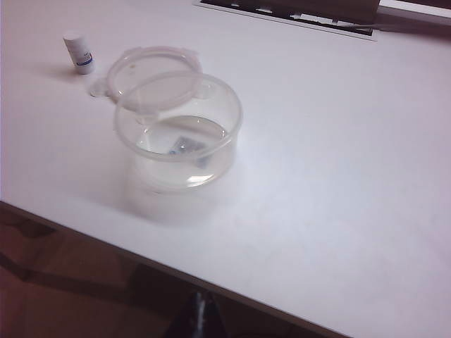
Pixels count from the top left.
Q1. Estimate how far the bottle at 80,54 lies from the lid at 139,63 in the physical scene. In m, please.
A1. 0.096 meters

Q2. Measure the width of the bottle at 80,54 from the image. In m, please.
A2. 0.031 meters

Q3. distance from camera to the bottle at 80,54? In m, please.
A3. 0.527 meters

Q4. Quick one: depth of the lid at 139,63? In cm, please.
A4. 57.6 centimeters

